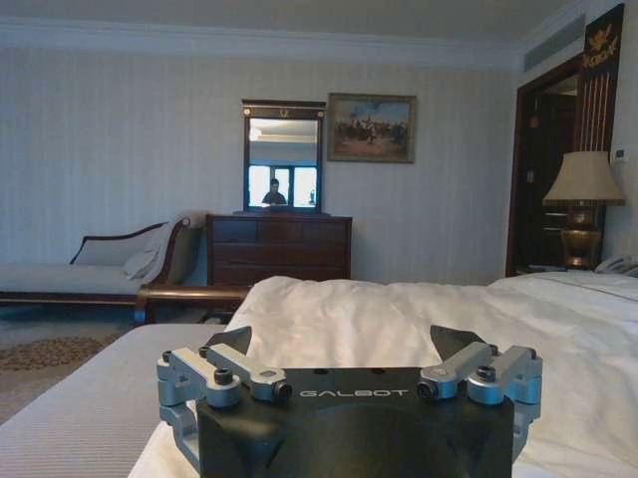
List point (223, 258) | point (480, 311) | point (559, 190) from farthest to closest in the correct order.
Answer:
1. point (223, 258)
2. point (559, 190)
3. point (480, 311)

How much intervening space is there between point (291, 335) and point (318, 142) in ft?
9.328

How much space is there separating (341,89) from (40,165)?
2.762 meters

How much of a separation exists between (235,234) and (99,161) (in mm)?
1495

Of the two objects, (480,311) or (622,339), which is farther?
(480,311)

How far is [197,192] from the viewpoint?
353.9cm

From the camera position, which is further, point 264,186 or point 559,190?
point 264,186

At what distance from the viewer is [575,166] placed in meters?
2.351

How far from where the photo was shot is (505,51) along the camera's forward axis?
11.790 feet

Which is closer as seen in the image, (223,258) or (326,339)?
(326,339)

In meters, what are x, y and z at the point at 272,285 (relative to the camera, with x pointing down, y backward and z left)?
(0.151, -1.453, 0.178)

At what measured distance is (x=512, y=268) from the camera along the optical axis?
11.821ft

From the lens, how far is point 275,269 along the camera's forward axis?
10.362 ft

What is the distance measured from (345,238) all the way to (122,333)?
1.804 meters

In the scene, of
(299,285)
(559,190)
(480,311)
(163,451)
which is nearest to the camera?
(163,451)

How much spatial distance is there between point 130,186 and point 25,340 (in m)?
1.479

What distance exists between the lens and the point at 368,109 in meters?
3.567

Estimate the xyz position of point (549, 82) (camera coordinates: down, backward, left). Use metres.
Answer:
(-1.336, -3.202, -1.880)

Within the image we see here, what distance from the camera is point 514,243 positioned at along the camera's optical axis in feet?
11.795

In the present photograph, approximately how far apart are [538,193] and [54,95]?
4378 millimetres

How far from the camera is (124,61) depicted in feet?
11.217

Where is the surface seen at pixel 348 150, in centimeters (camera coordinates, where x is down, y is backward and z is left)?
(-85.4, -358.5, -25.1)

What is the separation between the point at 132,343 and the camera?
4.472ft
